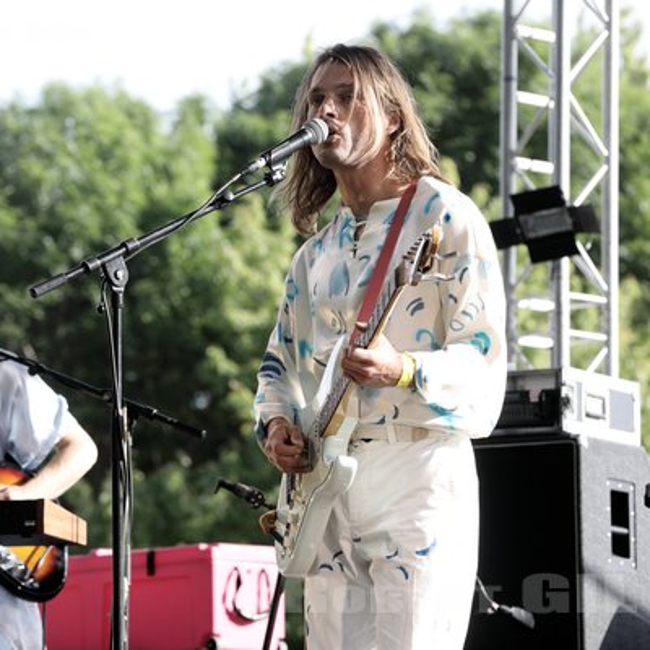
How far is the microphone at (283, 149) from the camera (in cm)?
558.7
